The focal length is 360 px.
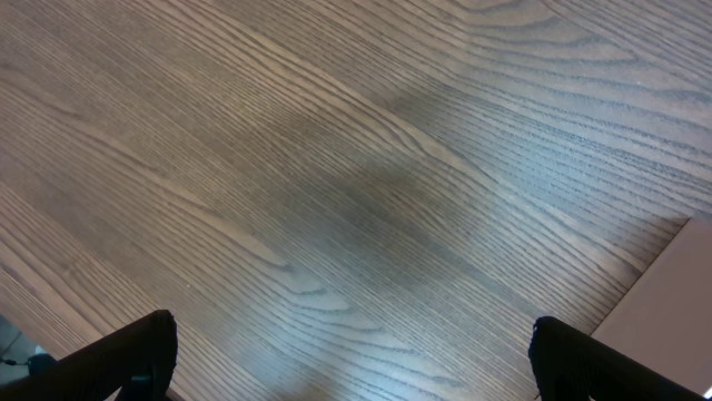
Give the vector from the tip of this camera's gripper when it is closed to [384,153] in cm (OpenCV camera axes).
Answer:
(2.3, -7.5, 21.1)

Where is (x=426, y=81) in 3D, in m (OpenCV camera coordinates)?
(0.056, -0.097, 0.293)

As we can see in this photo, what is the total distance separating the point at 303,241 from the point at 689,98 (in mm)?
315

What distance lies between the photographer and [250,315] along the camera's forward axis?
349mm

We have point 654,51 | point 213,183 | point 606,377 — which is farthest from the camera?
point 213,183

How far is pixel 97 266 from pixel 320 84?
30.9 centimetres

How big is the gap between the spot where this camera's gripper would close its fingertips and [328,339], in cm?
25.7

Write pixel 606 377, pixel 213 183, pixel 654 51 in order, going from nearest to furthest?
pixel 606 377 < pixel 654 51 < pixel 213 183

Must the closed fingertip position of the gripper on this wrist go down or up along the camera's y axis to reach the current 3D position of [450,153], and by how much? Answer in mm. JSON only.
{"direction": "up", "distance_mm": 73}

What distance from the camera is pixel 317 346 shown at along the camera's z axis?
33.7 cm

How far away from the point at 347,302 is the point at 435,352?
0.087m

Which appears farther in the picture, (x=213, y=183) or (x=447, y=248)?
(x=213, y=183)

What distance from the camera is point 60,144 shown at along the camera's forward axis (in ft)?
1.244

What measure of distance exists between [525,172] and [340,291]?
0.185 metres

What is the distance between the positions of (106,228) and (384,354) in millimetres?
312

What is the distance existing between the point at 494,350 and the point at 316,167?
21.7 centimetres

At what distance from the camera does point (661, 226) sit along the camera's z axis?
0.266 metres

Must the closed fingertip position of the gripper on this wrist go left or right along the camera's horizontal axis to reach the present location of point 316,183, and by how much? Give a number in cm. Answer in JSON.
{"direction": "left", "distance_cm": 3.6}

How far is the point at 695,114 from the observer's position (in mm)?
255

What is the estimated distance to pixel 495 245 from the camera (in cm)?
29.3

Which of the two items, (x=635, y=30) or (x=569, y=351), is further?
(x=635, y=30)

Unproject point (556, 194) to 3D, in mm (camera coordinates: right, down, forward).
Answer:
(155, -6, 279)

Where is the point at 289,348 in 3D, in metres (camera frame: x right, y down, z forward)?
(-0.065, 0.139, 0.343)

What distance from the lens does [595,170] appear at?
0.272m

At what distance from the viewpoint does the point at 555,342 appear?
0.277 feet

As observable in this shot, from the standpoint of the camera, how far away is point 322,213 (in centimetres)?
32.3

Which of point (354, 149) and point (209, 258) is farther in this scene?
point (209, 258)
